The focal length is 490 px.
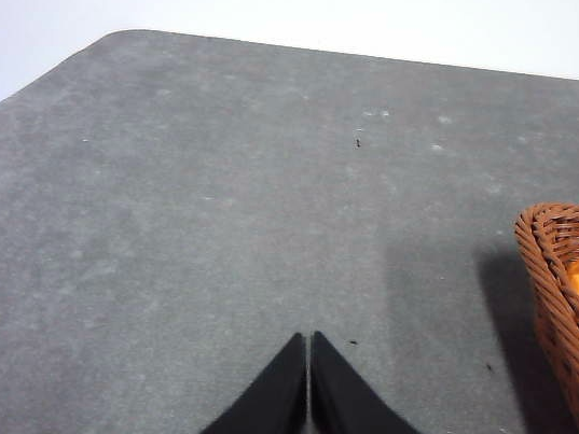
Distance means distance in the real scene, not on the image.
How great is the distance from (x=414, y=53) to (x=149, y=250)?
1.777 feet

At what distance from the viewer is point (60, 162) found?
16.11 inches

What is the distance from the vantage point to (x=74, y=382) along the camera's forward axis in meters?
0.242

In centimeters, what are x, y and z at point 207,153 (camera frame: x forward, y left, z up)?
(44.1, 7.3, 5.7)

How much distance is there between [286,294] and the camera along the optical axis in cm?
30.2

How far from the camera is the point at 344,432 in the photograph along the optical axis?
0.079 m

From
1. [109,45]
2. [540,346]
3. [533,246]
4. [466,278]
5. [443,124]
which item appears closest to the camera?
[533,246]

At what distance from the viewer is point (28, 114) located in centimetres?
47.5

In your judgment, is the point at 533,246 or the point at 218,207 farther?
the point at 218,207

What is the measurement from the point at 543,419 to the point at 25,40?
32.53 inches

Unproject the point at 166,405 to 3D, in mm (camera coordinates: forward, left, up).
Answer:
(235, 58, -90)

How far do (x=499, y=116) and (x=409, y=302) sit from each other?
35.3cm

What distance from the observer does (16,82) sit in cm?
80.4

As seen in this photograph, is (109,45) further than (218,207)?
Yes

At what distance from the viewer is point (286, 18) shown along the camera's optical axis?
2.323ft

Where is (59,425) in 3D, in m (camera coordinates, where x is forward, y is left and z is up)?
(0.223, 0.102, -0.094)

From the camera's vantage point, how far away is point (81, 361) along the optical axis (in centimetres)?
25.2

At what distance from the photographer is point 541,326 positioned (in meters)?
0.266

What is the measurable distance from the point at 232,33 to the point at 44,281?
0.533 meters

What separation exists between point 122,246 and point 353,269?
0.502 ft

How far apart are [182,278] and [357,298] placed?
109 mm

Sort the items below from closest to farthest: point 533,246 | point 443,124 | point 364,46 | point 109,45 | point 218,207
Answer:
1. point 533,246
2. point 218,207
3. point 443,124
4. point 109,45
5. point 364,46

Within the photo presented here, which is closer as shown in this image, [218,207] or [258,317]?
[258,317]
